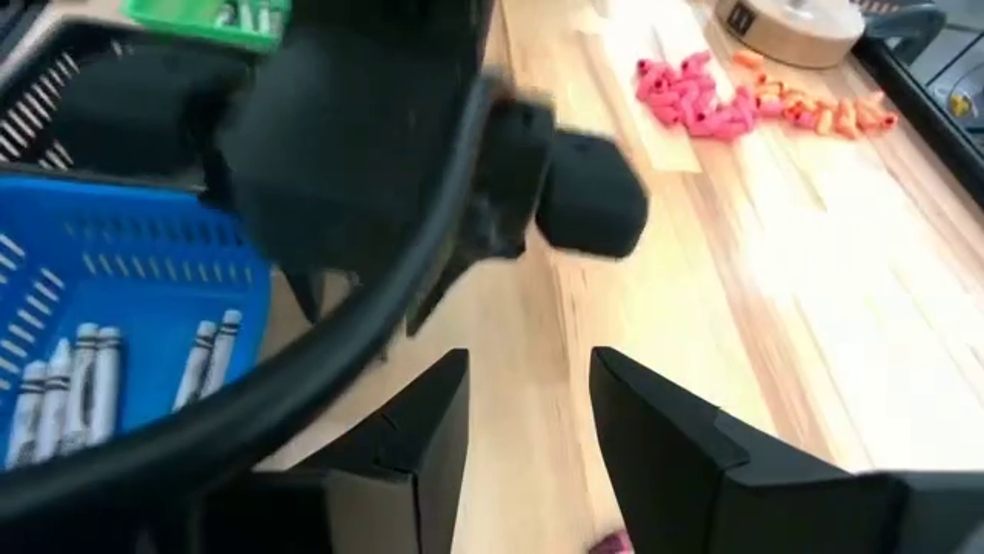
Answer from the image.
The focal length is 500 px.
In the left-right direction, the green tray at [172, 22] is displaced from the claw by 18.9 centimeters left.
In end-effector coordinates, the vertical delta from the gripper's pointing axis to the green tray is 9.4 centimeters up.
